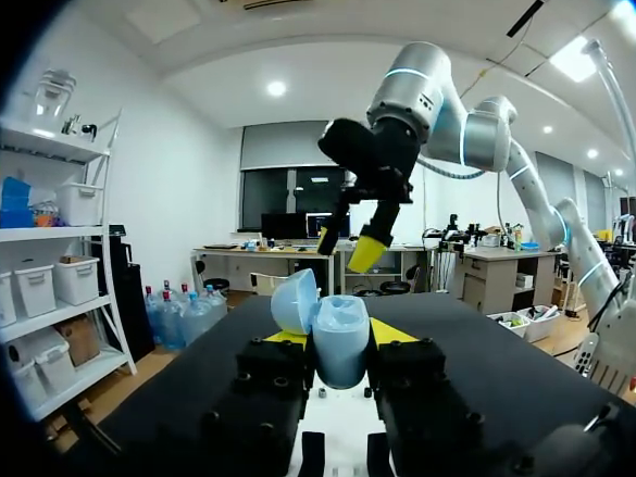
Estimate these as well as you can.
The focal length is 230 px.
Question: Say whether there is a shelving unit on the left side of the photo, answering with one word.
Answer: Yes

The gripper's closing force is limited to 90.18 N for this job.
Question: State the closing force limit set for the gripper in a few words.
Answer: 90.18 N

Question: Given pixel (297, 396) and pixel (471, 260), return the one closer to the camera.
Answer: pixel (297, 396)

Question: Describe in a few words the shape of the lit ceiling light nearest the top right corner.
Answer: Flat rectangular panel

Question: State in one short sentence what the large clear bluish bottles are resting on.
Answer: The bottles are on the floor.

